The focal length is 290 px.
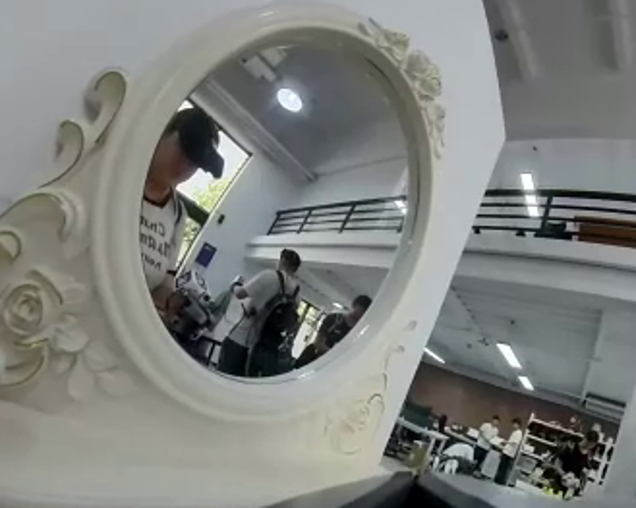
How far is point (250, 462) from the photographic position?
1.178 ft

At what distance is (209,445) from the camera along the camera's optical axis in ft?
1.091

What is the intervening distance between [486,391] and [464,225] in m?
5.066

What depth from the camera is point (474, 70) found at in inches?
28.37

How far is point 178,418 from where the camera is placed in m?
0.314

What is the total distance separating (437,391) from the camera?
15.644 ft

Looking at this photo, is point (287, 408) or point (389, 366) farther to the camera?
point (389, 366)

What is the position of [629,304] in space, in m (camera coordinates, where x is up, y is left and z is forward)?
(-0.236, -2.435, 1.451)

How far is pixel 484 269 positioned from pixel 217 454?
2.858 m

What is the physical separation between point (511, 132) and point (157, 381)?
4674mm

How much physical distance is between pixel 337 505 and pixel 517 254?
2.919m

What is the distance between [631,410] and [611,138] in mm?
3377

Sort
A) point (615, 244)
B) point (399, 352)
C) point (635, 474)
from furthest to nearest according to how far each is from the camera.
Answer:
point (615, 244) → point (635, 474) → point (399, 352)

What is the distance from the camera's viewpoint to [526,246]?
7.546ft

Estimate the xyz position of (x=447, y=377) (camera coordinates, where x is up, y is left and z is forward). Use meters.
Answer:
(-2.290, -2.369, 4.719)

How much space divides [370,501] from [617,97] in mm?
4739

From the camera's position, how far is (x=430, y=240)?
0.596 metres

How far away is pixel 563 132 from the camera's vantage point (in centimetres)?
296.6

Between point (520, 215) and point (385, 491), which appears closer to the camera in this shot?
point (385, 491)

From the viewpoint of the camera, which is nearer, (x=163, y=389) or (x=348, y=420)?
(x=163, y=389)

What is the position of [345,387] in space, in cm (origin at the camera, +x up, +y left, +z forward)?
(-22.8, -3.8, 47.0)

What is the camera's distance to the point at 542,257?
2159 millimetres

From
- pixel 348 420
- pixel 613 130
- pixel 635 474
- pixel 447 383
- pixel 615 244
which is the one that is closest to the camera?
pixel 348 420
